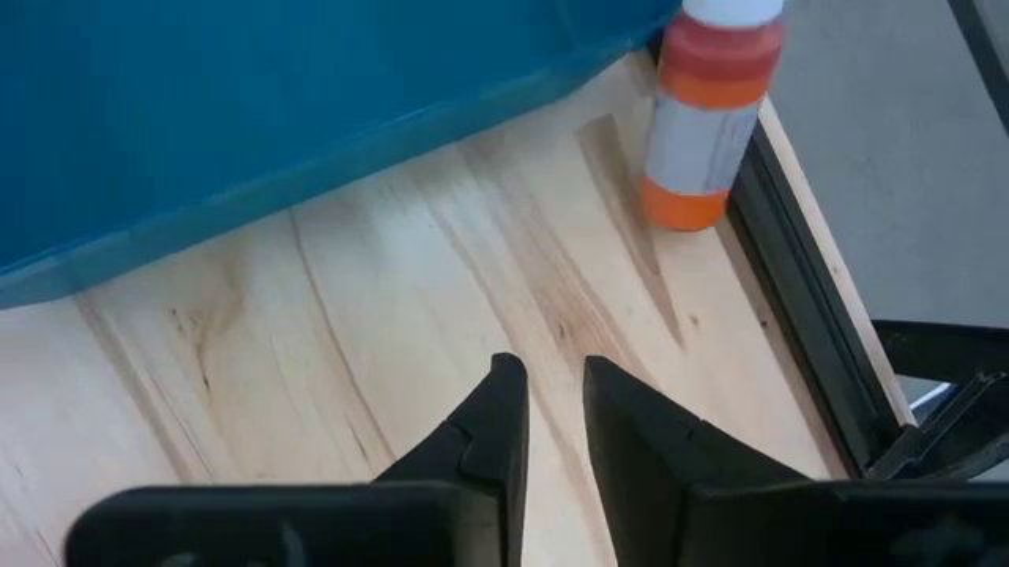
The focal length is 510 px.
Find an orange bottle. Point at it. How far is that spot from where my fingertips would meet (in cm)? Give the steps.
Where the fingertips would meet: pixel (555, 372), depth ~ 10.9 cm
Orange bottle: pixel (710, 114), depth ~ 17.5 cm
Forward = object depth - fingertip depth = 17.5 - 10.9 = 6.6 cm
Right of the fingertips ~ 6.0 cm
Down from the fingertips ~ -7.8 cm
Straight-line distance = sqrt(forward**2 + right**2 + down**2) = sqrt(6.6**2 + 6.0**2 + (-7.8)**2) = 11.8 cm
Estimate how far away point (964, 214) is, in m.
1.234
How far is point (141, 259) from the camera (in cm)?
17.2
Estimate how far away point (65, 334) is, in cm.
18.1
